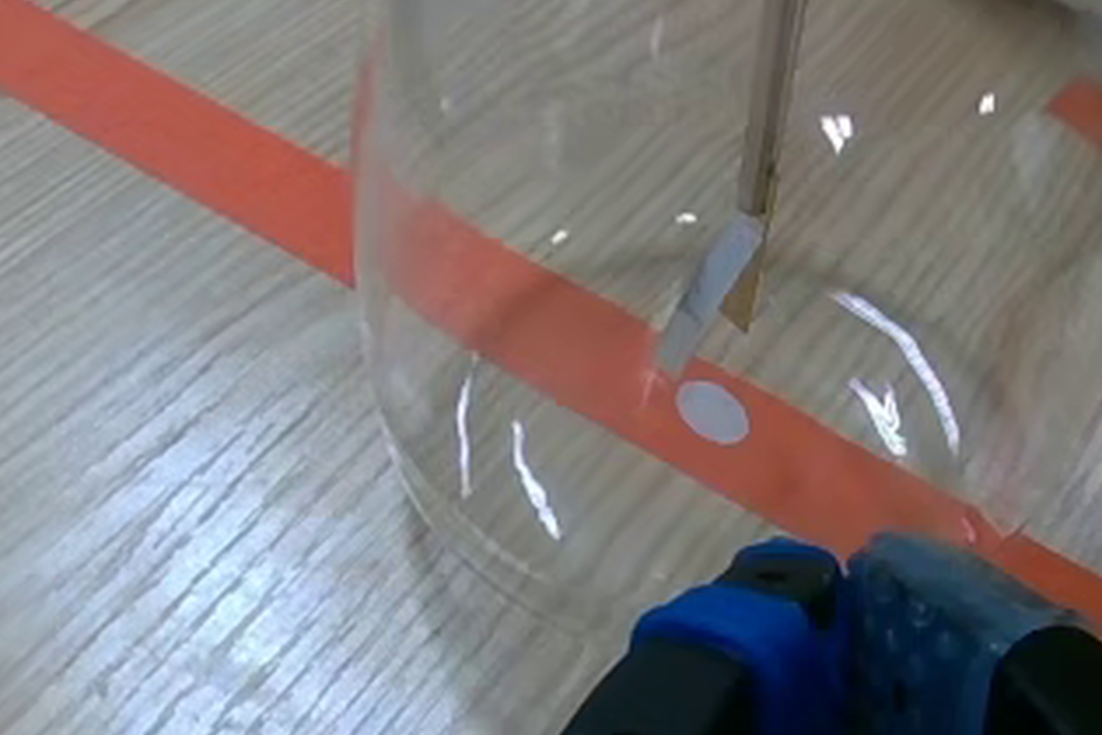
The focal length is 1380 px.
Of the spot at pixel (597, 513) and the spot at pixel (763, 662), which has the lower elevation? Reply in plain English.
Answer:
The spot at pixel (597, 513) is lower.
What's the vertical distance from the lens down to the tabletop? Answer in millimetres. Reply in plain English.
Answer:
The camera is at 158 millimeters.
